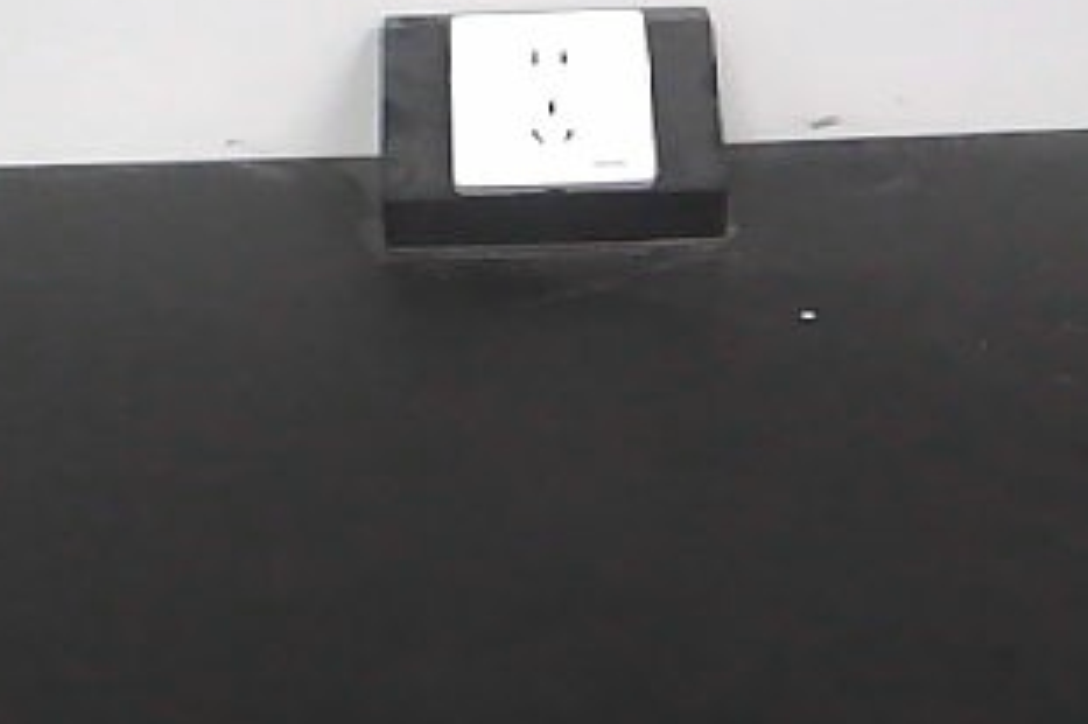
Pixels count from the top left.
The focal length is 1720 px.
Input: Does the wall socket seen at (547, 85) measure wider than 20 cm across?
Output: No
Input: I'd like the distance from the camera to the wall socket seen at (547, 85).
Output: About 73.8 cm.
